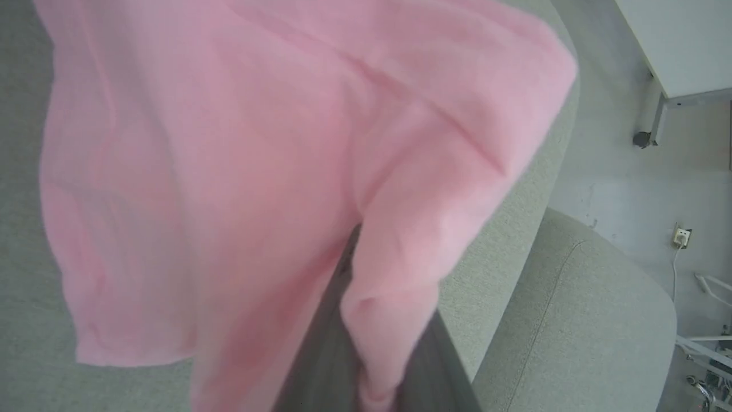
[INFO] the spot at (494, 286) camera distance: 24.4 centimetres.
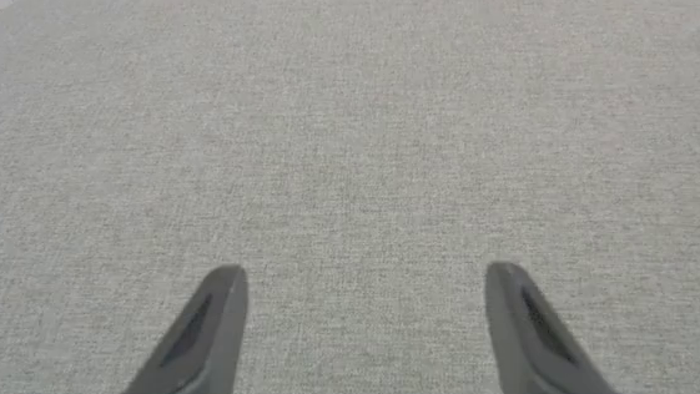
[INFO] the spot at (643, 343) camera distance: 19.8 centimetres.
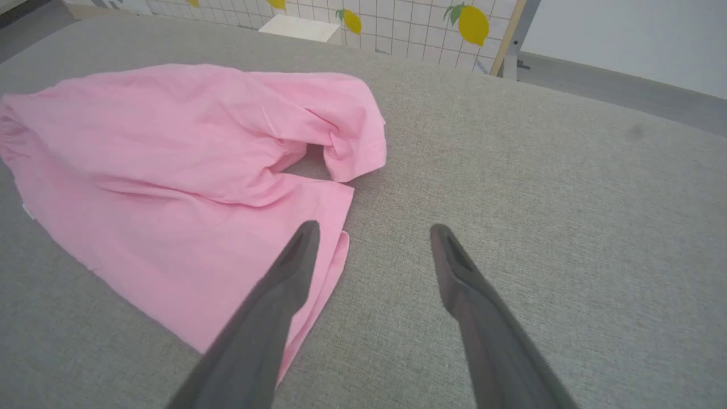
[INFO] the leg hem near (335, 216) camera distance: 19.7 centimetres.
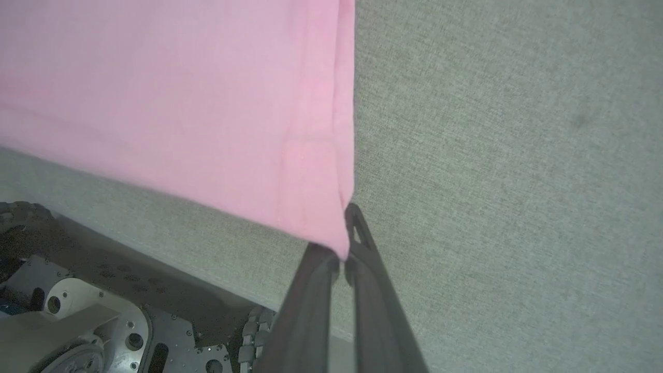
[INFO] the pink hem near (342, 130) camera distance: 13.2 centimetres.
